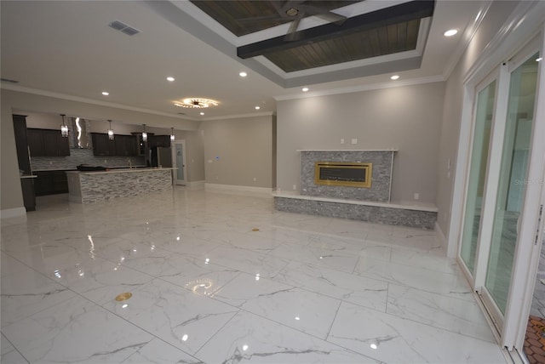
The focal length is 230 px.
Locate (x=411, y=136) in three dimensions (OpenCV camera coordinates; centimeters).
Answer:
(278, -91, 456)

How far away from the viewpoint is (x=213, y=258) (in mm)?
3068

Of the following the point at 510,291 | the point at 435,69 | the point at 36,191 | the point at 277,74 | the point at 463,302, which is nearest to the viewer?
the point at 510,291

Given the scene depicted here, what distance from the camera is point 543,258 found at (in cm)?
276

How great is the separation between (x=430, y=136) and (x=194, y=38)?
4414 mm

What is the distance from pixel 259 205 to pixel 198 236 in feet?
8.47

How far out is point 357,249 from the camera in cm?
333

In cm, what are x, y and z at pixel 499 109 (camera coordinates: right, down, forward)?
(211, -68, 212)

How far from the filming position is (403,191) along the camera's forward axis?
15.4 feet

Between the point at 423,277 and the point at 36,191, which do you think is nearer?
the point at 423,277

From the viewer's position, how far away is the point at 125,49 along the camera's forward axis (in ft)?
10.6

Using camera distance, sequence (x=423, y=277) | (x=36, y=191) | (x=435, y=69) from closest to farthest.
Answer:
(x=423, y=277) < (x=435, y=69) < (x=36, y=191)

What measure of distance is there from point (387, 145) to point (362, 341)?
13.2ft

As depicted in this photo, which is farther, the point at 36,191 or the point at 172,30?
the point at 36,191

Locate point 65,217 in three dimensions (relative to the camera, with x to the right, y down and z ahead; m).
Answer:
(-4.66, 0.79, 5.12)

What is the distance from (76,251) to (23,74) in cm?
355

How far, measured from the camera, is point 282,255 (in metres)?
3.15

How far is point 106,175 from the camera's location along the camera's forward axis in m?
6.91

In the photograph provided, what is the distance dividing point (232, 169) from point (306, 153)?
13.2ft

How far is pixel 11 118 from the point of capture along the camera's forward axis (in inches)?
197

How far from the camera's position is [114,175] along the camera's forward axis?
7.11 m

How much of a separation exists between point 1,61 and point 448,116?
23.5 feet

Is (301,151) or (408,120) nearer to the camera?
(408,120)
